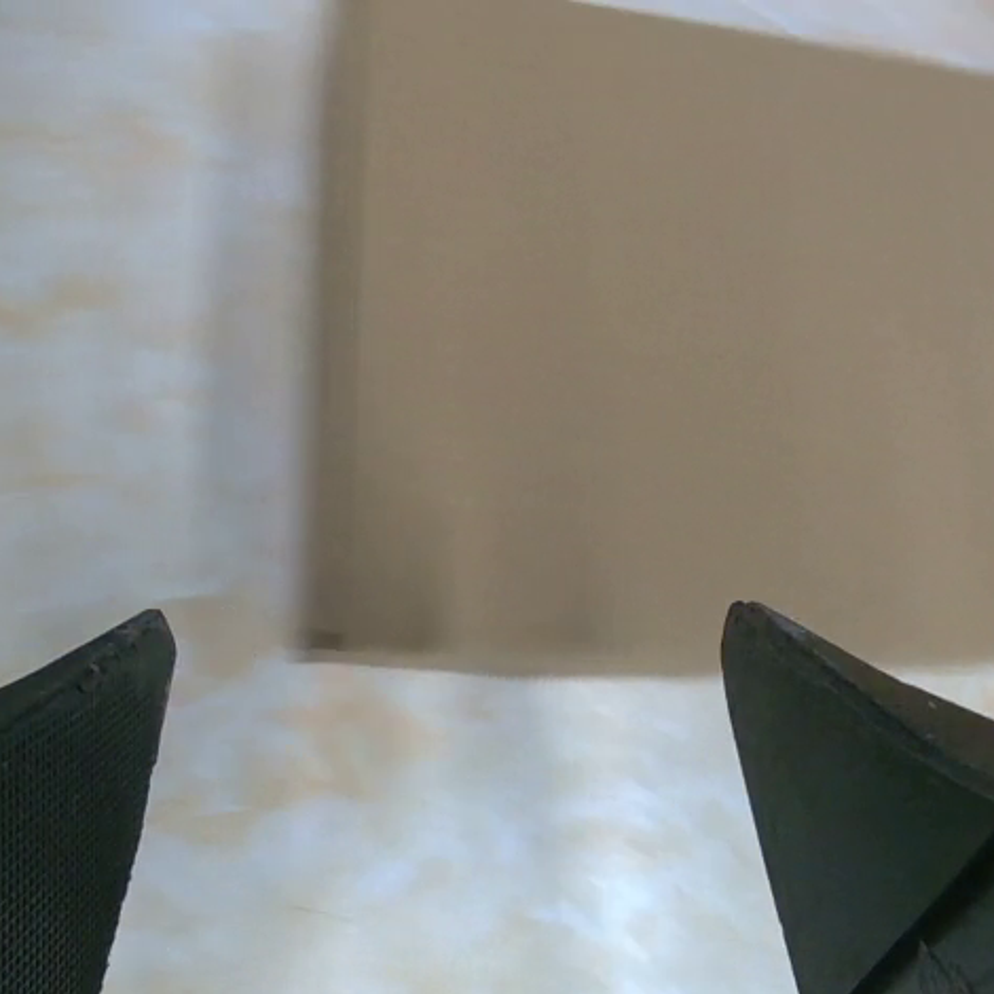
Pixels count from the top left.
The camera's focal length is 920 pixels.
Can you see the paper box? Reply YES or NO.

YES

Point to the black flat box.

I don't see a black flat box.

